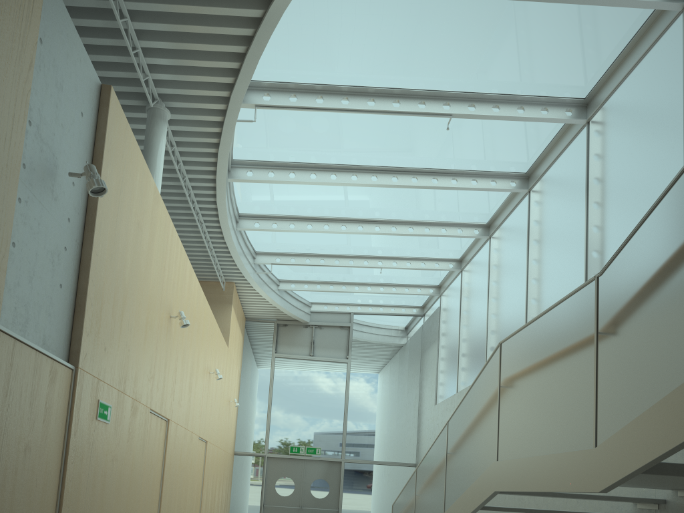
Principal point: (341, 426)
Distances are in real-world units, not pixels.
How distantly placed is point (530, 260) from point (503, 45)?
3.06 meters

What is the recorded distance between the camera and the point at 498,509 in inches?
206

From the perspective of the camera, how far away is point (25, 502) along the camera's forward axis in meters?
3.26

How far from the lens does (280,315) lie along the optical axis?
47.6ft

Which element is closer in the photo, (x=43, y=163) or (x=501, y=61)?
(x=43, y=163)

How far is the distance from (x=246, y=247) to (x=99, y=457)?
743 centimetres

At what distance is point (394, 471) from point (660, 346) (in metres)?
12.2

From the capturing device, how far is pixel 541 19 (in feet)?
18.2

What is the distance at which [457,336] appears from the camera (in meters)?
11.9

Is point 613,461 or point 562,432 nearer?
point 613,461

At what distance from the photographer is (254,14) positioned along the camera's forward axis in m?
4.85

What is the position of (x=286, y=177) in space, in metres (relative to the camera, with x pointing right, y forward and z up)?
(-0.80, 8.21, 3.60)

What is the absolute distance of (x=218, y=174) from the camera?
7387 mm

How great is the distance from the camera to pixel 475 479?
5.17m

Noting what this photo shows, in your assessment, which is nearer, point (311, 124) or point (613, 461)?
point (613, 461)

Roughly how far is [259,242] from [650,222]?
9.12 metres

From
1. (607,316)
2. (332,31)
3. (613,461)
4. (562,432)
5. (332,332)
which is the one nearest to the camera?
(613,461)

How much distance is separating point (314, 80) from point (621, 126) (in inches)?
133

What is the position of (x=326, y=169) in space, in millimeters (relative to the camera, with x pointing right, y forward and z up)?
(-228, 8256, 3730)

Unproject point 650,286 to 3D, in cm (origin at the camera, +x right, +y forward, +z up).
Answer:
(150, 276, 68)

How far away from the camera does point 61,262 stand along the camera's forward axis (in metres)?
3.61

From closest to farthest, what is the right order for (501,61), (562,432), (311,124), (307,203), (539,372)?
(562,432)
(539,372)
(501,61)
(311,124)
(307,203)

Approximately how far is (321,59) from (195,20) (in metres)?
1.58
